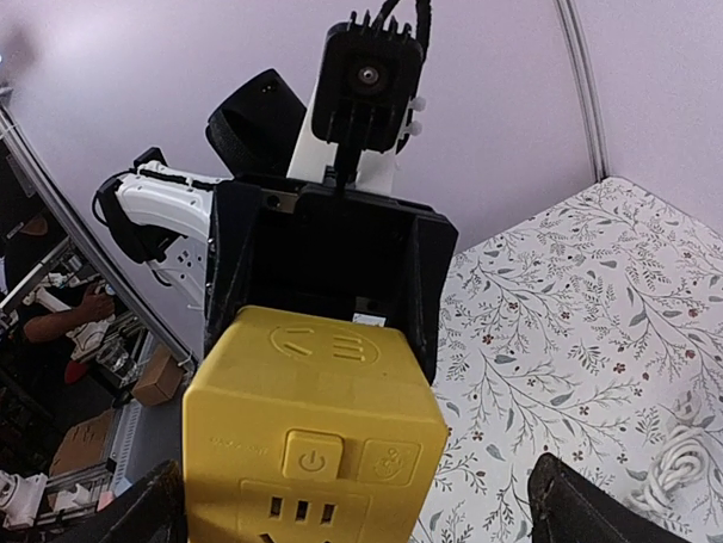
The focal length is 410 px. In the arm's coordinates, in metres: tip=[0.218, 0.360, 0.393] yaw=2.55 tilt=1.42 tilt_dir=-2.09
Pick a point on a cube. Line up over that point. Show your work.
Cube: at (314, 440)
Spot straight below the gripper: (357, 487)
Gap right in the image: about 0.001 m
Gap up in the image: about 0.001 m
Image right, in the arm's axes = (cos(yaw), sin(yaw)) = (cos(2.55), sin(2.55)) = (-0.830, 0.558)
Image up, in the arm's axes = (-sin(yaw), cos(yaw)) = (-0.558, -0.830)
Move = gap right * image right + gap up * image up = 0.001 * (-0.830, 0.558) + 0.001 * (-0.558, -0.830) = (-0.001, 0.000) m
Target = tip + move = (0.218, 0.360) + (-0.001, 0.000) = (0.217, 0.360) m
Length of the move = sqrt((-0.001)^2 + 0.000^2) = 0.001 m
Already lined up (within 0.02 m)? 0.001 < 0.02, so yes
